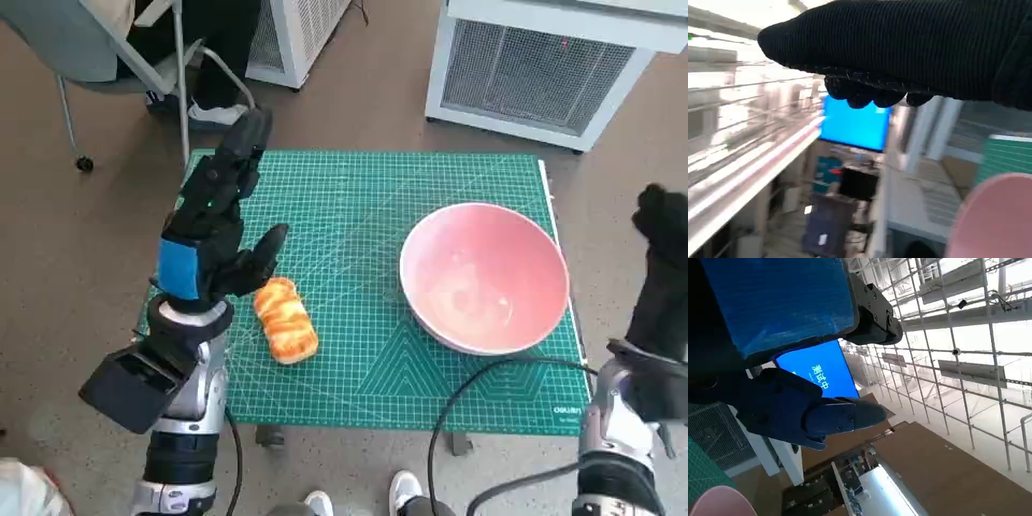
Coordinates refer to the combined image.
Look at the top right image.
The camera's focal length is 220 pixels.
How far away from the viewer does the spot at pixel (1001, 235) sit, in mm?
Maybe 217 mm.
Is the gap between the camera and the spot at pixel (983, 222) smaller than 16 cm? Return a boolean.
False
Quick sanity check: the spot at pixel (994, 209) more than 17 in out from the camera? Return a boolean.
False
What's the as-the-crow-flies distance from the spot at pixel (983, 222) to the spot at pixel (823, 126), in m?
roughly 0.657 m
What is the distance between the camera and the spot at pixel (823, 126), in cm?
Looks like 81.6 cm.
